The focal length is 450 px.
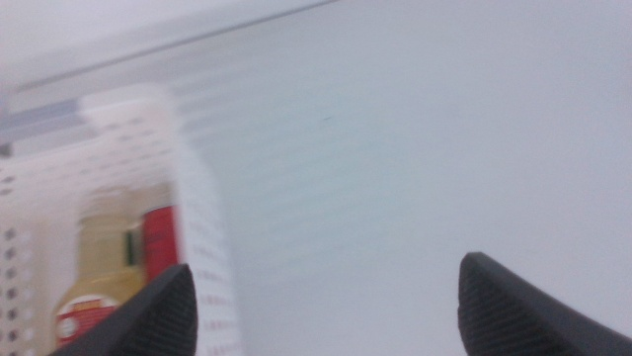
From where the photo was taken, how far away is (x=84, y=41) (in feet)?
1.361

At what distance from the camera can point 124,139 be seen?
1.003ft

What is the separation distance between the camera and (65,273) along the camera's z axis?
377 mm

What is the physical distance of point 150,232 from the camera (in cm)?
37.4

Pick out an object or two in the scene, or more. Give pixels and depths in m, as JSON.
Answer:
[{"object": "red can", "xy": [158, 242], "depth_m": 0.371}]

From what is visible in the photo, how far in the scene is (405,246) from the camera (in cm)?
36.8

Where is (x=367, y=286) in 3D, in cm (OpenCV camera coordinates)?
(4.2, 8.8, 36.2)

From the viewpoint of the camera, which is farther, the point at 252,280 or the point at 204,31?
the point at 204,31

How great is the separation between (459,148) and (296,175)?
14.4cm

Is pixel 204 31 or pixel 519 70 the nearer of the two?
pixel 519 70

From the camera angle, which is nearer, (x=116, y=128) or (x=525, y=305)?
(x=525, y=305)

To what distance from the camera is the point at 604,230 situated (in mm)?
357

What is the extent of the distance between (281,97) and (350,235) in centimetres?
14.7

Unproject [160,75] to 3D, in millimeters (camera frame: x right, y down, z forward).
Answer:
(-154, -101, 444)

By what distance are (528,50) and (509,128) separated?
3.16 inches

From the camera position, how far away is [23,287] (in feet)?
1.197

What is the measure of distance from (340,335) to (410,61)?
25.2cm

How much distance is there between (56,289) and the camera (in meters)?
0.374
